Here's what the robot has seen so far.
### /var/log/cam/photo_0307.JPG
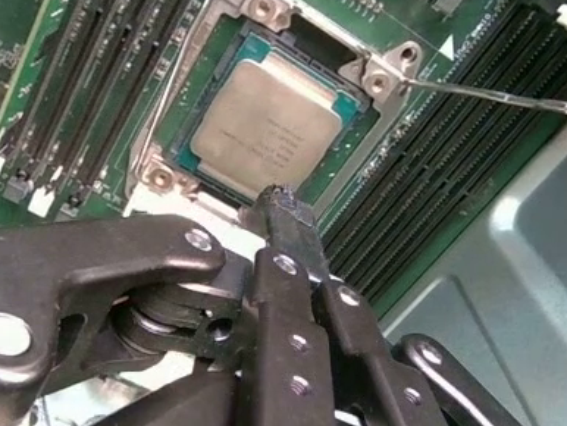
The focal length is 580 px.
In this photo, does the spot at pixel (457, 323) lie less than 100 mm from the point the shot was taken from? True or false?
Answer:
False
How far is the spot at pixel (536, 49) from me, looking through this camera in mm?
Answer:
207 mm
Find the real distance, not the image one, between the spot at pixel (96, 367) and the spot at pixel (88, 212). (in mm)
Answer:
132 mm
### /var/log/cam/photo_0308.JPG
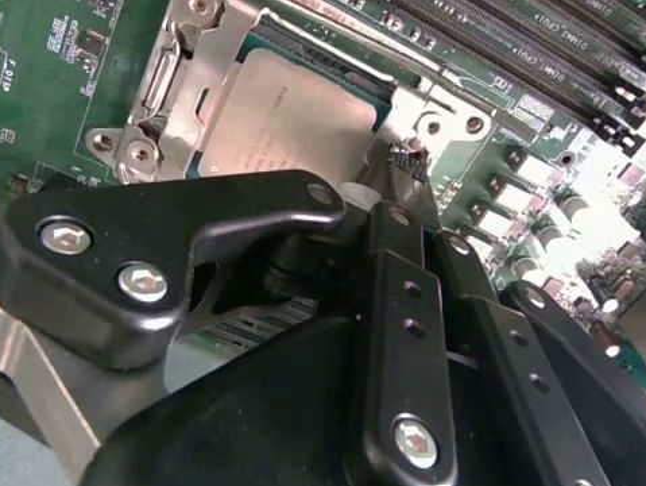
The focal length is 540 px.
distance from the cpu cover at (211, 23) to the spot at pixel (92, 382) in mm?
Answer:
98 mm
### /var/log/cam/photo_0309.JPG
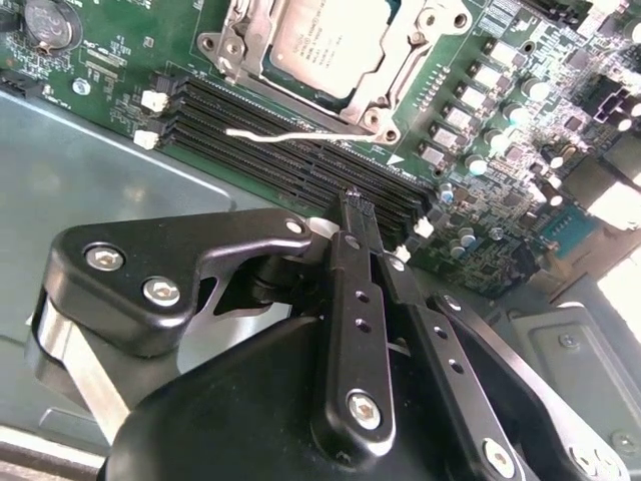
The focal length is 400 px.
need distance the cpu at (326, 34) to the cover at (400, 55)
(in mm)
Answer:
32 mm
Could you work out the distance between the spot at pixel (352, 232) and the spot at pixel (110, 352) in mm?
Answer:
85 mm
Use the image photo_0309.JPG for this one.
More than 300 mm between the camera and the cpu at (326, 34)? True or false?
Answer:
False
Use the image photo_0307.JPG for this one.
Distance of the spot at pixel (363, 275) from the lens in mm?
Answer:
244 mm
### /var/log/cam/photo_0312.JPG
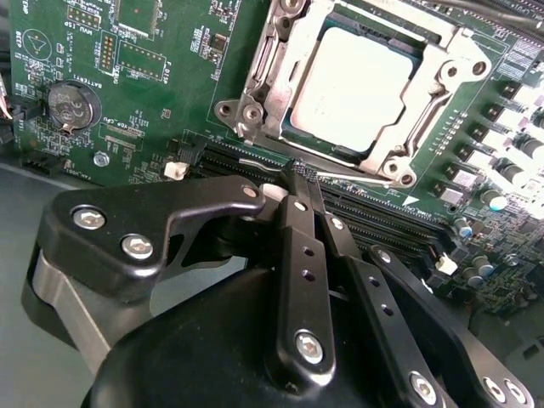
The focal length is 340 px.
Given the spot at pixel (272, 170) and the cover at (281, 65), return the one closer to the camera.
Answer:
The cover at (281, 65)
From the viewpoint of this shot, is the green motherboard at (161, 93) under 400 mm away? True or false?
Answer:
True
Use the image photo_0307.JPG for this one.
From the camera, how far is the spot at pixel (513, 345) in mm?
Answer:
189 mm
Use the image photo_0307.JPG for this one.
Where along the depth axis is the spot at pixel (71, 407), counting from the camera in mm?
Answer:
277 mm
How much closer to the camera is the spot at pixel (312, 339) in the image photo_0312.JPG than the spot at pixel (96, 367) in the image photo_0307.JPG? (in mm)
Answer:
32 mm
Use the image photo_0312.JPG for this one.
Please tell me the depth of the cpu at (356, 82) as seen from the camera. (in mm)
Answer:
137 mm
